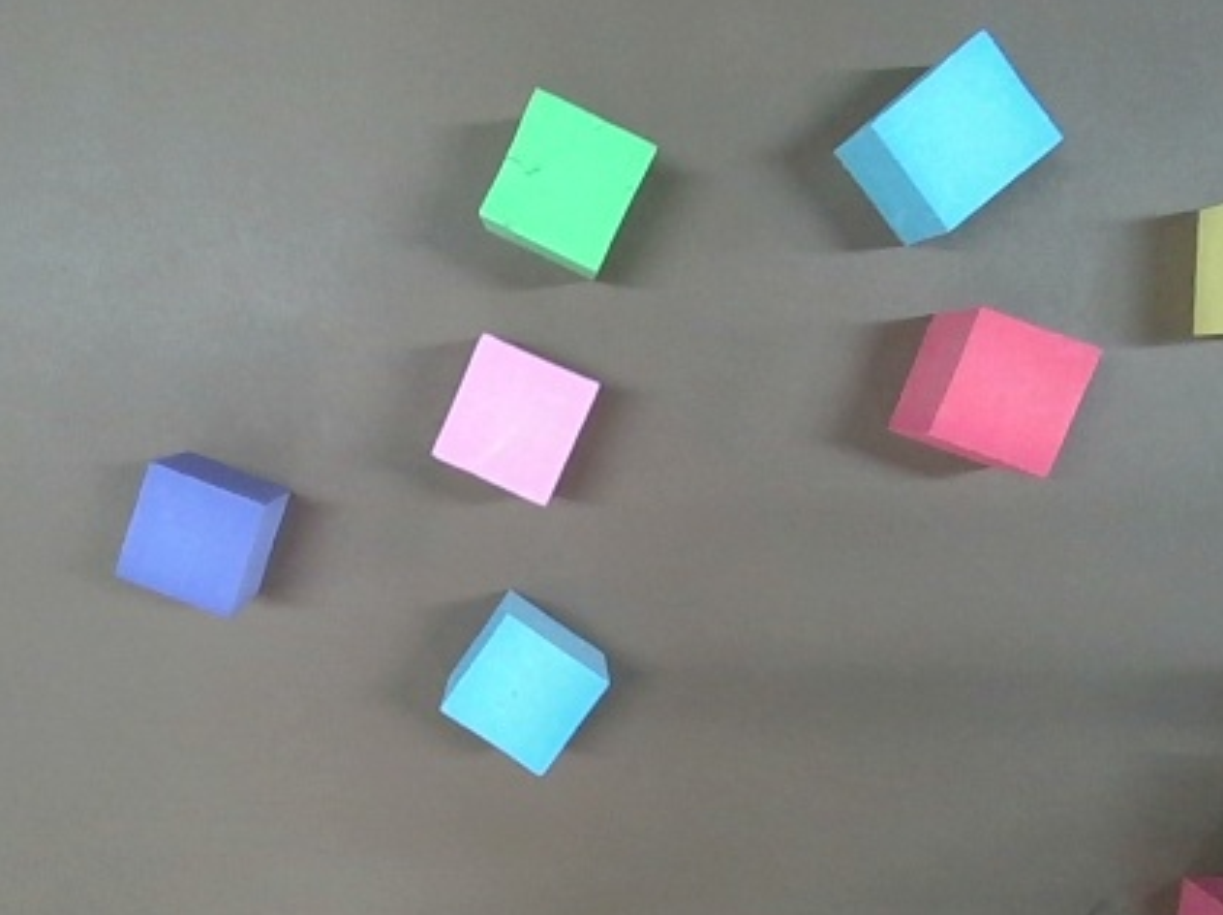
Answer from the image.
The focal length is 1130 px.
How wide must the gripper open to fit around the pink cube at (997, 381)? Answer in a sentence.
It measures about 0.075m.
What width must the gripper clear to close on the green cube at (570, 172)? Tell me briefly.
0.059m wide.
